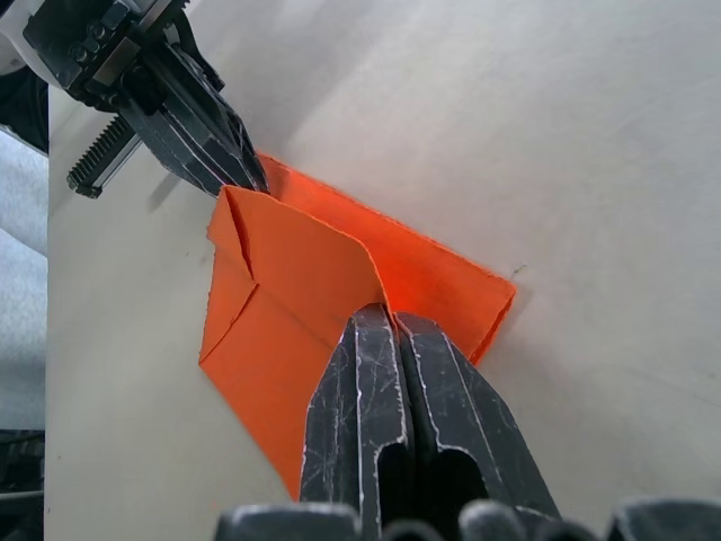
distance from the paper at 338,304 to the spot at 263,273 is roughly 0.04 m
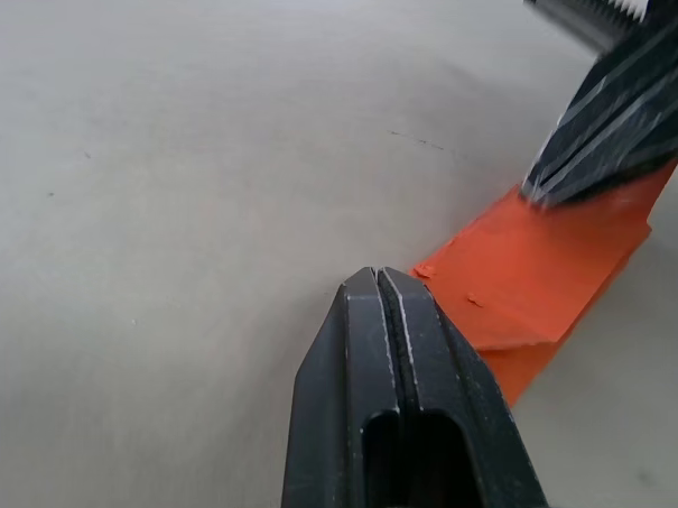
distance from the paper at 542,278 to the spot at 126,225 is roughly 0.11 m
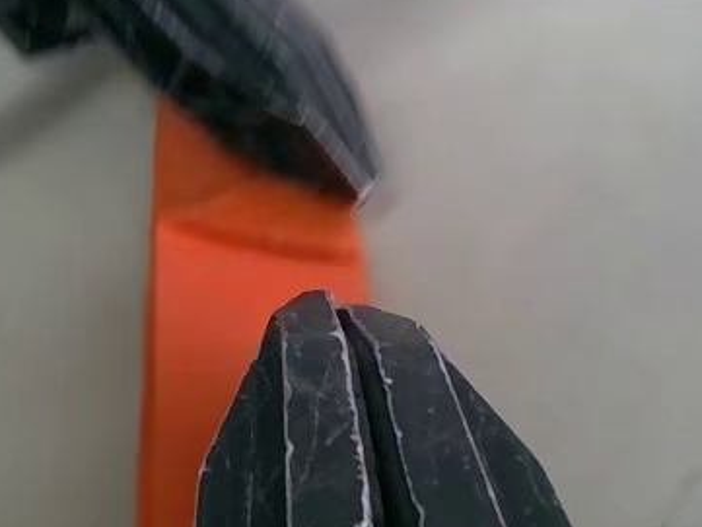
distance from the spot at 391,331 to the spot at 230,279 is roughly 0.05 m
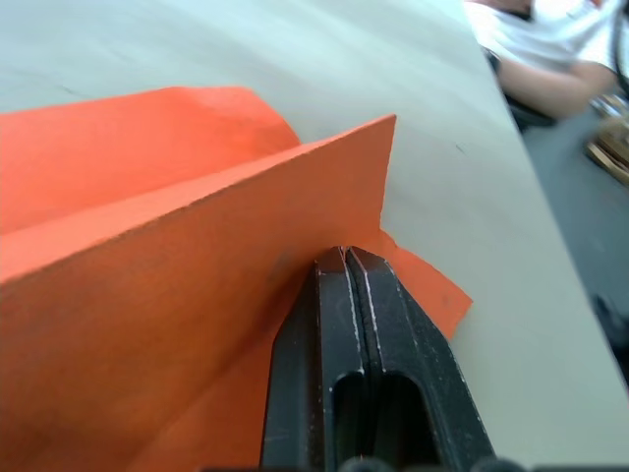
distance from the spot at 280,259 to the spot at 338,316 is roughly 0.02 m
